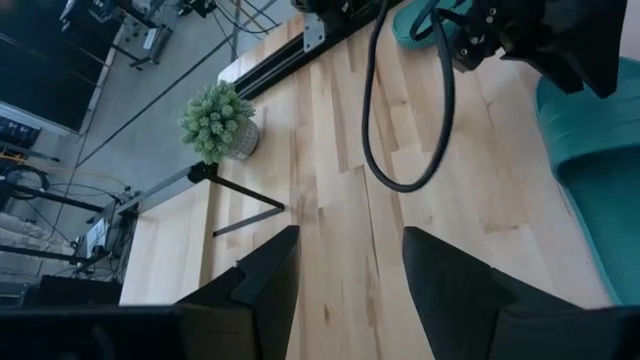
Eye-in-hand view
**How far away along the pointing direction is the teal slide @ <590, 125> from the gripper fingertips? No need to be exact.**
About 0.17 m.

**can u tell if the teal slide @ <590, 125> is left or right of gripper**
Right.

